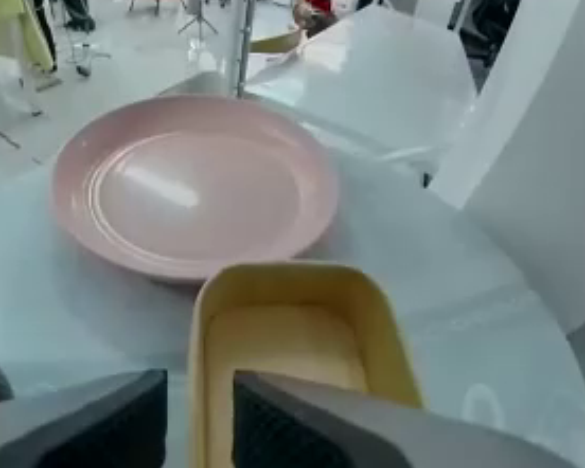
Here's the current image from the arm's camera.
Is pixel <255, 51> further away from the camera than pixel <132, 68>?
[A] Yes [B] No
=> B
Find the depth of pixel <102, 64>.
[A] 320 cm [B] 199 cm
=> B
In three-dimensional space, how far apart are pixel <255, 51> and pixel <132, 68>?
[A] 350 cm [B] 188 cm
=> B
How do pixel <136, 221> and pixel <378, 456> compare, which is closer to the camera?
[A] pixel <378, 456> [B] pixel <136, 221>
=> A
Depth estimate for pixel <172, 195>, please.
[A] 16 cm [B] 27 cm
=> B
